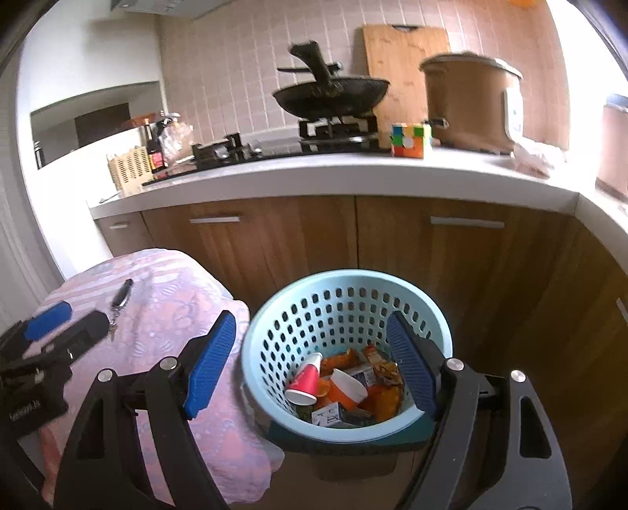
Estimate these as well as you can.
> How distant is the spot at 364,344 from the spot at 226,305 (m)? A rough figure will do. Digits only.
0.28
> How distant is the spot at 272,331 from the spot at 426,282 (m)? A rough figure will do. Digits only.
0.31
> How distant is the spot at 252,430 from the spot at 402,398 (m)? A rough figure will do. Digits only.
0.27
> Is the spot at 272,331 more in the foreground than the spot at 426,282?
Yep
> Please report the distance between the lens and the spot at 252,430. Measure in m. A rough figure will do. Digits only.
0.24
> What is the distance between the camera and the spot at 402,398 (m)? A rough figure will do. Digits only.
0.36
